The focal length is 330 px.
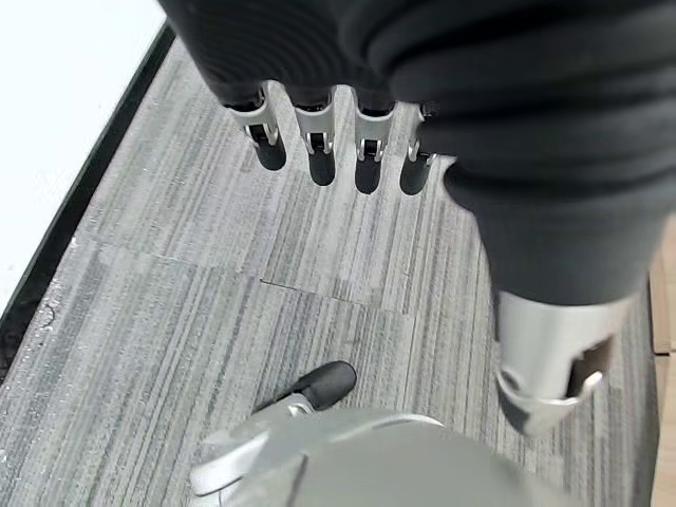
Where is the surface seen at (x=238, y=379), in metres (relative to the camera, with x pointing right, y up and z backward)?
(-0.182, -0.182, -0.560)

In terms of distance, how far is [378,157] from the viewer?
0.169m

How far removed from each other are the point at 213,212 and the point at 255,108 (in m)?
0.567

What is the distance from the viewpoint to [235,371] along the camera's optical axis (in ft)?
1.851

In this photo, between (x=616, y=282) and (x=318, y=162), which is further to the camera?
(x=318, y=162)

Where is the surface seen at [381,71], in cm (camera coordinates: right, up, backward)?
(0.7, 3.9, -6.4)

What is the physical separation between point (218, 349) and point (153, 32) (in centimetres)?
69.5

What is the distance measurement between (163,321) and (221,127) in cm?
42.2

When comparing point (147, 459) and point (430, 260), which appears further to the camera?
point (430, 260)

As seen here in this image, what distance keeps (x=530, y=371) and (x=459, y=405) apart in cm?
57.4

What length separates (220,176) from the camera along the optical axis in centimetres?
67.4

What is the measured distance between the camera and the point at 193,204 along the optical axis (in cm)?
64.8

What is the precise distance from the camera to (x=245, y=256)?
62.9cm

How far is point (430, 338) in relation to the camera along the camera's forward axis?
0.625m

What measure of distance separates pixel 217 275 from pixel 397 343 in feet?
1.175

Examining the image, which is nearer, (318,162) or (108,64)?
(318,162)

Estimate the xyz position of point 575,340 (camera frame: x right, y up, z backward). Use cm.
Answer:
(4.9, -1.5, -7.1)

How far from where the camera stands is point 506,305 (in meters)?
0.082

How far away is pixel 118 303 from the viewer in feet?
1.879

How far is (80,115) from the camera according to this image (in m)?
0.577

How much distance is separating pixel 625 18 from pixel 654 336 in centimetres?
89.3

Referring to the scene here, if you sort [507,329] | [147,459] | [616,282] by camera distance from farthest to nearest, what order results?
[147,459], [507,329], [616,282]

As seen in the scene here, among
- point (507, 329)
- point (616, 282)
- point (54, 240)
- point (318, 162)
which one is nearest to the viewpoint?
point (616, 282)
